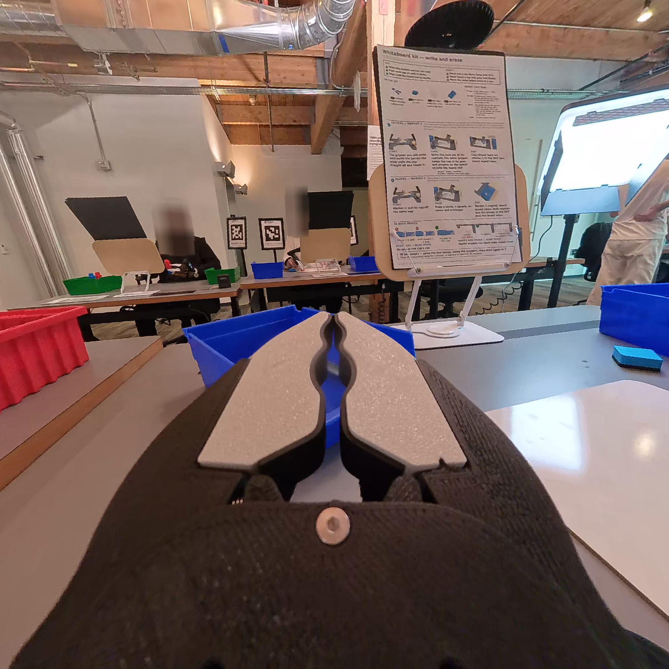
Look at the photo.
Q1. Which lies at the greater depth: the spot at (126, 168) or the blue bin at (231, 338)?
A1. I'd go with the spot at (126, 168).

Q2. Please identify which of the spot at (628, 382) and the spot at (108, 80) is nearest the camera.
A2. The spot at (628, 382) is in front.

Q3. Who's closer to the camera, the spot at (652, 393) or the spot at (417, 186)?
A3. That would be the spot at (652, 393).

